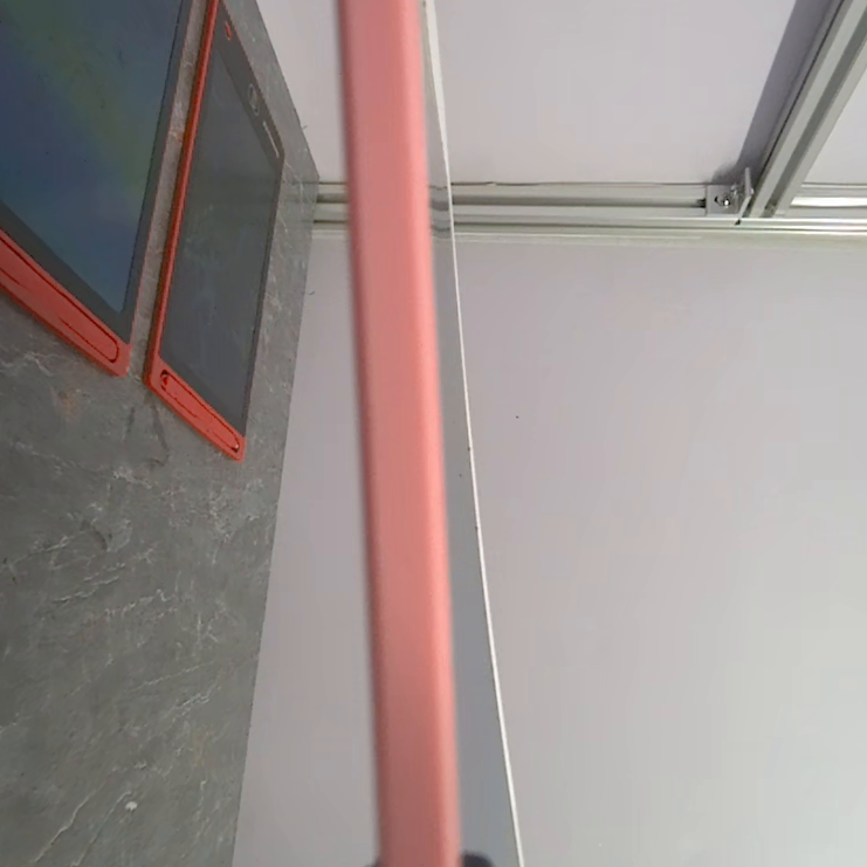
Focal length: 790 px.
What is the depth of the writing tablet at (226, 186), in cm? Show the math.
True size ~ 22.5 cm
Endpoints: (193, 426), (245, 54)
Size in pixels = sqrt((245 - 193)**2 + (426 - 54)**2) = 376 px
Distance from the camera = focal length * true size / size in pixels = 790 * 22.5 / 376 = 47.3 cm
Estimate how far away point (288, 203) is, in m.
0.62
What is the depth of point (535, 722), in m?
0.64
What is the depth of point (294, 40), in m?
0.57
